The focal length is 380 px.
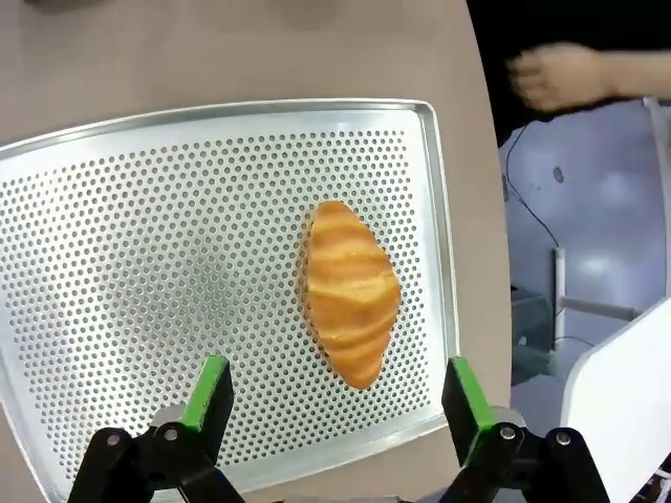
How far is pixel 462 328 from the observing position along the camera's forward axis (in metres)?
0.352

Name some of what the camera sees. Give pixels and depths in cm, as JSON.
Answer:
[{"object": "croissant", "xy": [351, 292], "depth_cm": 25.3}]

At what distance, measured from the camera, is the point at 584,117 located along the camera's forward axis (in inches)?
67.37

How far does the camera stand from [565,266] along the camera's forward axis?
167.1 centimetres

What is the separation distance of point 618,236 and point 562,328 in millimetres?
804

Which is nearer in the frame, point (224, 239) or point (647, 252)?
point (224, 239)

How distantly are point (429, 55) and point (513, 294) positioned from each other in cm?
90.7

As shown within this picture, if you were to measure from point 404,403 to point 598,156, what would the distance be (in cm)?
216.5

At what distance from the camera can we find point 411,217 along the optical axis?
0.321 metres

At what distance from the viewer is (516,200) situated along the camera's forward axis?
153.5 centimetres

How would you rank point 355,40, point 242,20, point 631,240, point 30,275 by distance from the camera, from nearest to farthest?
1. point 30,275
2. point 242,20
3. point 355,40
4. point 631,240

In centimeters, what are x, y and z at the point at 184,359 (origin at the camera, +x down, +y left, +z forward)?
(7.6, 11.4, 26.3)

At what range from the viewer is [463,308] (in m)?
0.350

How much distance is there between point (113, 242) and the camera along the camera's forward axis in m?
0.241

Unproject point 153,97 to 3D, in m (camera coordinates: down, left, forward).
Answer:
(-0.121, 0.137, 0.243)

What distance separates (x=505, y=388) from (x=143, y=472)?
1.300ft

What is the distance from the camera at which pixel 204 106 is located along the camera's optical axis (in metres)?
0.249

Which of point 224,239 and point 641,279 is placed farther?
point 641,279
